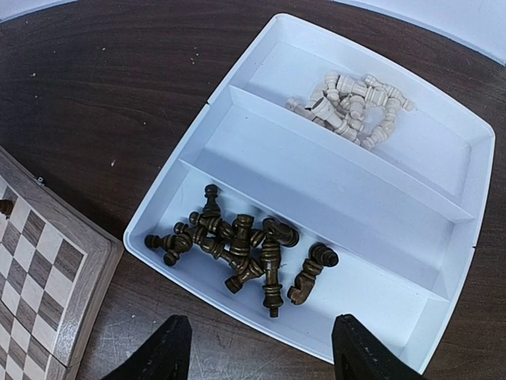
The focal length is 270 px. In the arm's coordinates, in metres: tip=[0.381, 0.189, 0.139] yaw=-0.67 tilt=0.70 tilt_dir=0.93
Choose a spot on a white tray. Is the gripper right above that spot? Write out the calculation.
White tray: at (398, 207)
Going straight down, the gripper lands at: (265, 297)
Error right in the picture ≈ 0.126 m
Error up in the picture ≈ 0.072 m
Picture right, in the arm's axes = (cos(yaw), sin(yaw)) = (cos(-0.67), sin(-0.67)) = (0.784, -0.621)
Picture up, in the arm's axes = (-sin(yaw), cos(yaw)) = (0.621, 0.784)
Move = error right · picture right + error up · picture up = 0.126 · (0.784, -0.621) + 0.072 · (0.621, 0.784) = (0.143, -0.022) m
Goal = tip + move = (0.381, 0.189) + (0.143, -0.022) = (0.524, 0.167) m
Length of the move = √(0.143² + (-0.022)²) = 0.145 m
Lined up (within 0.02 m)? 0.145 ≥ 0.02, so no
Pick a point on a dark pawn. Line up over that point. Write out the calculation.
Dark pawn: at (287, 235)
Going straight down, the gripper lands at: (265, 297)
Error right in the picture ≈ 0.019 m
Error up in the picture ≈ 0.049 m
Picture right, in the arm's axes = (cos(yaw), sin(yaw)) = (cos(-0.67), sin(-0.67)) = (0.784, -0.621)
Picture up, in the arm's axes = (-sin(yaw), cos(yaw)) = (0.621, 0.784)
Move = error right · picture right + error up · picture up = 0.019 · (0.784, -0.621) + 0.049 · (0.621, 0.784) = (0.045, 0.027) m
Goal = tip + move = (0.381, 0.189) + (0.045, 0.027) = (0.426, 0.216) m
Length of the move = √(0.045² + 0.027²) = 0.052 m
Already lined up (within 0.02 m)? 0.052 ≥ 0.02, so no
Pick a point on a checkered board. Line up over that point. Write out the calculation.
Checkered board: at (43, 264)
Going straight down, the gripper lands at: (265, 297)
Error right in the picture ≈ -0.216 m
Error up in the picture ≈ 0.014 m
Picture right, in the arm's axes = (cos(yaw), sin(yaw)) = (cos(-0.67), sin(-0.67)) = (0.784, -0.621)
Picture up, in the arm's axes = (-sin(yaw), cos(yaw)) = (0.621, 0.784)
Move = error right · picture right + error up · picture up = -0.216 · (0.784, -0.621) + 0.014 · (0.621, 0.784) = (-0.161, 0.145) m
Goal = tip + move = (0.381, 0.189) + (-0.161, 0.145) = (0.220, 0.334) m
Length of the move = √((-0.161)² + 0.145²) = 0.217 m
Already lined up (within 0.02 m)? 0.217 ≥ 0.02, so no
